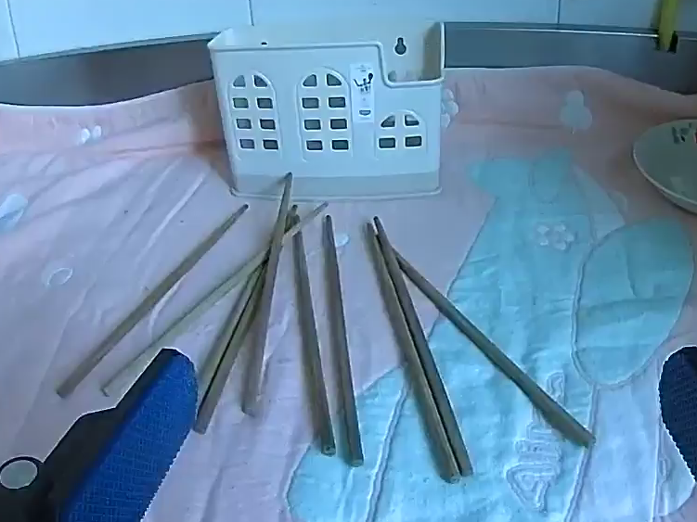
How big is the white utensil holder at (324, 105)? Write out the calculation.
Physical size ≈ 18.8 cm
Edges: (221, 113), (441, 105)
Size in pixels = √((441 - 221)² + (113 - 105)²) = 220 px
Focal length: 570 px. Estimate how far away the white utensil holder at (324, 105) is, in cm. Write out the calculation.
Depth = focal length × physical size / size in pixels = 570 × 18.8 / 220 = 48.7 cm
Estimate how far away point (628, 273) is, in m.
0.408
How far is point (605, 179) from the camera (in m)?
0.531
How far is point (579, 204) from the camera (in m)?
0.492
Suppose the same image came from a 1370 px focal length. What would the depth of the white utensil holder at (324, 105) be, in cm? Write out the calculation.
Depth = focal length × physical size / size in pixels = 1370 × 18.8 / 220 = 117.1 cm
